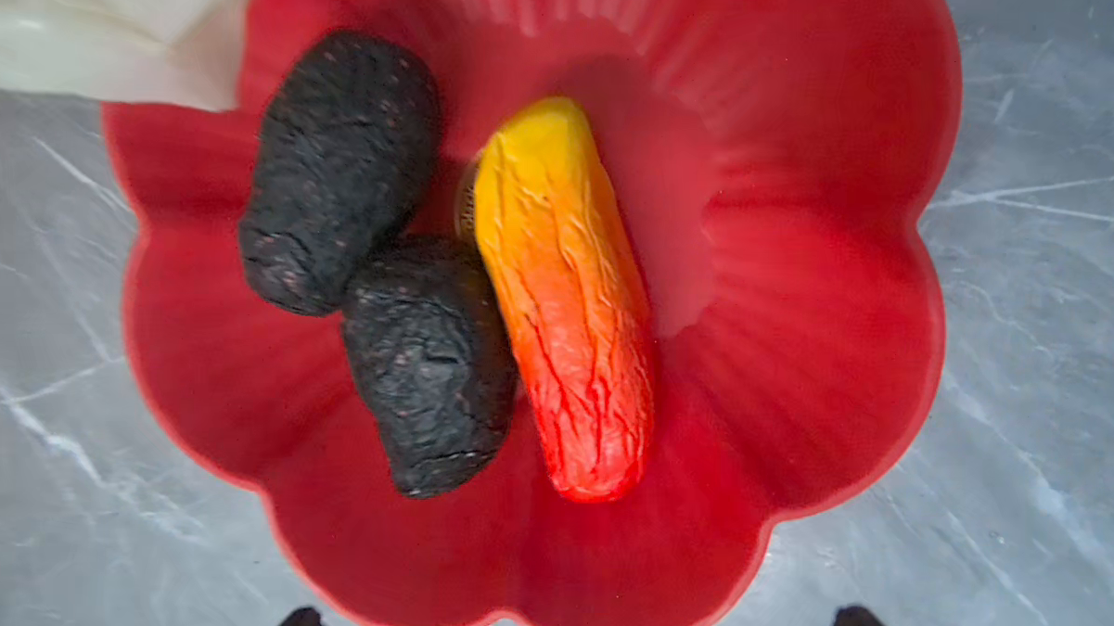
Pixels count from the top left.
[request] Compared with the large orange-red oblong fruit located at [550, 234], does the dark fruit located at [433, 368] have more room between it and the photo's top edge?
(A) no
(B) yes
[reply] (B) yes
[request] After turning the picture upside down, would the large orange-red oblong fruit located at [550, 234] end up nearer the bottom edge than the dark fruit located at [433, 368]?
(A) yes
(B) no
[reply] (A) yes
